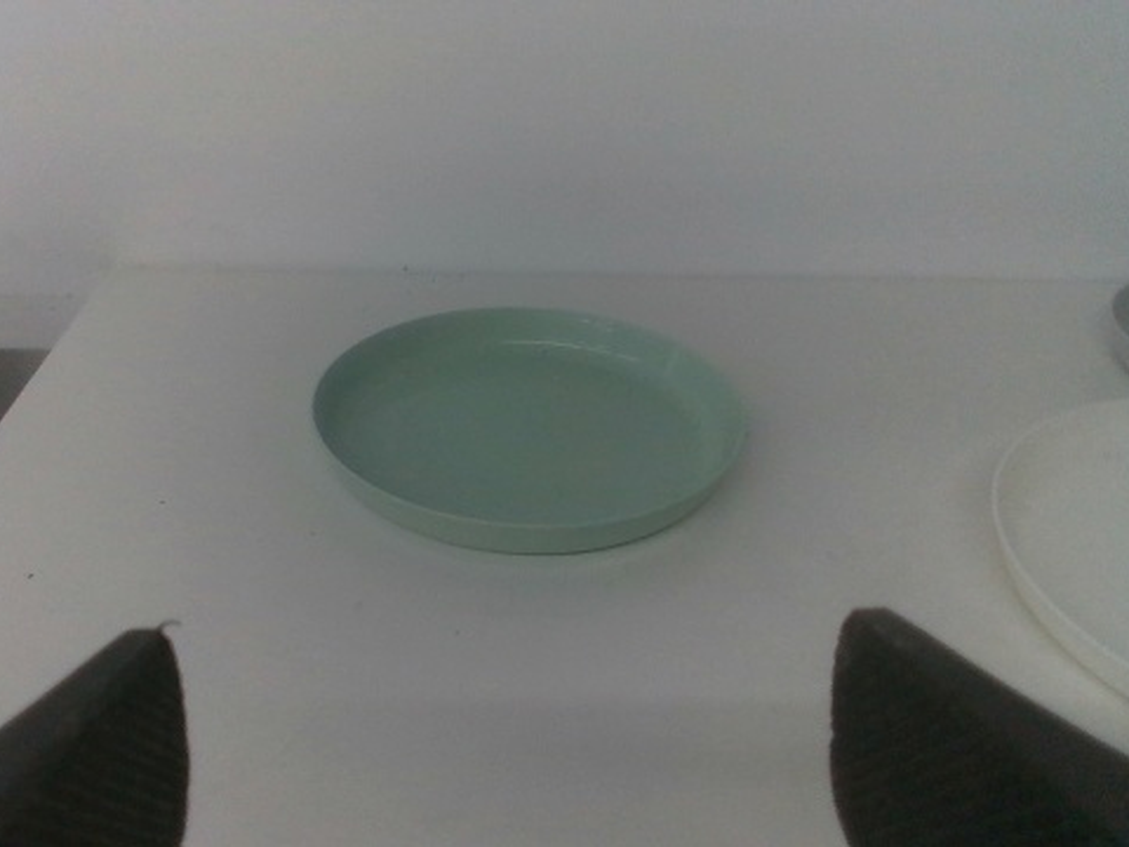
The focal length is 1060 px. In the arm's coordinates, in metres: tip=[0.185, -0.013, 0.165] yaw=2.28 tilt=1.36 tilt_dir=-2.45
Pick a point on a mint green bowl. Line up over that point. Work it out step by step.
Mint green bowl: pixel (530, 429)
Spot straight below the gripper: below the image
Gap right in the image: about 0.033 m
Gap up in the image: about 0.317 m
Image right, in the arm's axes = (cos(yaw), sin(yaw)) = (cos(2.28), sin(2.28)) = (-0.651, 0.759)
Image up, in the arm's axes = (-sin(yaw), cos(yaw)) = (-0.759, -0.651)
Move = gap right * image right + gap up * image up = 0.033 * (-0.651, 0.759) + 0.317 * (-0.759, -0.651) = (-0.262, -0.181) m
Goal = tip + move = (0.185, -0.013) + (-0.262, -0.181) = (-0.077, -0.194) m
Distance to move = sqrt((-0.262)^2 + (-0.181)^2) = 0.318 m
Already lined up (within 0.02 m)? 0.318 >= 0.02, so no
